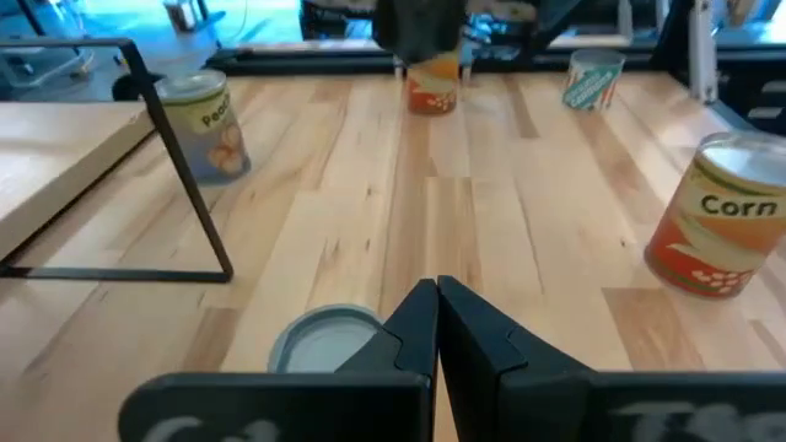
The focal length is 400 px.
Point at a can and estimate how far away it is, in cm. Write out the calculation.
Position in the image: (194, 92)
Edges: (188, 75), (220, 183)
Apparent span = sqrt((220 - 188)**2 + (183 - 75)**2) = 113 px
Real span ~ 10.9 cm
Depth = focal length * real span / apparent span = 400 * 10.9 / 113 = 38.6 cm
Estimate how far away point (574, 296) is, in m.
0.295
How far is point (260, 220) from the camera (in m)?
0.375
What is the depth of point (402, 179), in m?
0.418
